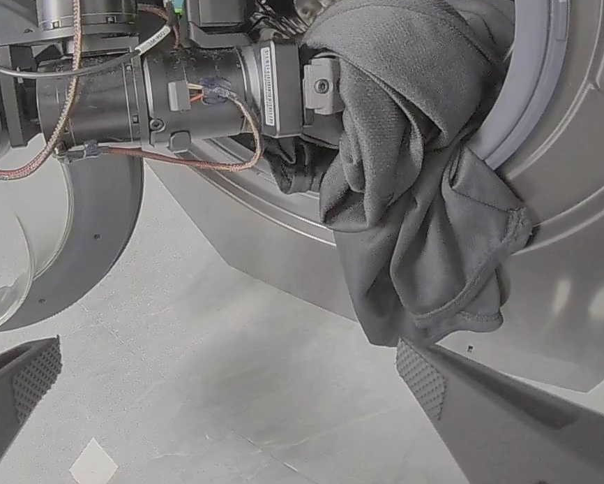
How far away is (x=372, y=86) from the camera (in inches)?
6.76

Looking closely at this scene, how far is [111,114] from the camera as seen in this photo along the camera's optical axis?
155 mm

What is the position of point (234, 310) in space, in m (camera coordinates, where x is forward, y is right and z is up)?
(0.654, -0.117, -0.125)

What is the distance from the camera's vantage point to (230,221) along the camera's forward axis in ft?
1.59

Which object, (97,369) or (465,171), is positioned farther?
(97,369)

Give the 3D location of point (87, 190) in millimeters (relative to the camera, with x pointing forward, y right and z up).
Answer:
(340, -226, 48)

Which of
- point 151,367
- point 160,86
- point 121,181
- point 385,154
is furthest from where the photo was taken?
point 151,367

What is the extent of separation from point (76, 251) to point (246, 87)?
325mm

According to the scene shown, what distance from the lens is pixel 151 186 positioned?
0.96 m

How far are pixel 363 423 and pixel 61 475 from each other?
53.7 centimetres

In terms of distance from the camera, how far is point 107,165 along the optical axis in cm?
33.4

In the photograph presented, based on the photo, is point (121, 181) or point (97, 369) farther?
point (97, 369)

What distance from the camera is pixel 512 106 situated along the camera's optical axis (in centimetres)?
16.6

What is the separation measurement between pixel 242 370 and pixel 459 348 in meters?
0.32

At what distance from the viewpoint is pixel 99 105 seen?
15.0cm

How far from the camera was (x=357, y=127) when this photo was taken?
179 millimetres

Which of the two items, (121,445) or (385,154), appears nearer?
(385,154)

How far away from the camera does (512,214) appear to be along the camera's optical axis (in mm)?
231

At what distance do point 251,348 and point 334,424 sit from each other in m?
0.18

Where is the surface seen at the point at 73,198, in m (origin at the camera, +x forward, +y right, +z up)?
(0.337, -0.241, 0.038)

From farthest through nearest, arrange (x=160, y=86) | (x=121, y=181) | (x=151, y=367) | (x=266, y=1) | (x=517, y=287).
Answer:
(x=151, y=367), (x=266, y=1), (x=121, y=181), (x=517, y=287), (x=160, y=86)

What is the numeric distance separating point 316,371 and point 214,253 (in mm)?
330

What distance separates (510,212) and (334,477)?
40.5cm
